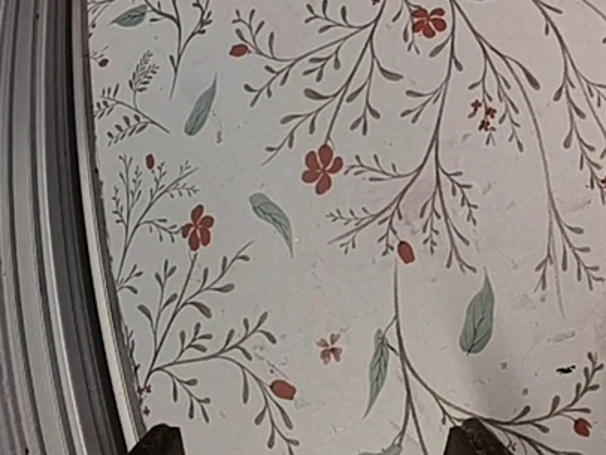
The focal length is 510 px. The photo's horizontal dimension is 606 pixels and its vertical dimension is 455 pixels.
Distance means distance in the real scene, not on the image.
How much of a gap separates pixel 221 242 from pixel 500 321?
0.12 metres

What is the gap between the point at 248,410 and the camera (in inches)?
7.65

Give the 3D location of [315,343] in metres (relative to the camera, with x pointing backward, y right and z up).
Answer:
(-0.187, 0.005, -0.043)

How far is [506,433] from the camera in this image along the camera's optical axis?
5.89 inches

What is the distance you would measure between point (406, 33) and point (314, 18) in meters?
0.05

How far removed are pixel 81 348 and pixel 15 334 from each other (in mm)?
62

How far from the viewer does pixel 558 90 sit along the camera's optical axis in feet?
0.52

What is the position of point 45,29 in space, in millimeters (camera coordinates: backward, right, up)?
(-327, -194, 145)

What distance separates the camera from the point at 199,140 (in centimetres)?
23.0

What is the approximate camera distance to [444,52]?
18.2 cm

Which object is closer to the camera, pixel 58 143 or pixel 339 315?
pixel 339 315

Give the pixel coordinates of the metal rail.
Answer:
(9, 282)

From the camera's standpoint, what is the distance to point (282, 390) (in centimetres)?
18.9

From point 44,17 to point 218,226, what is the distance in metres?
0.26

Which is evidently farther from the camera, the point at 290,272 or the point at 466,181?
the point at 290,272

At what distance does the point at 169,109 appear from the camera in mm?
244

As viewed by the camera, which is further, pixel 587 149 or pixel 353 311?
pixel 353 311

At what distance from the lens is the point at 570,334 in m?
0.15
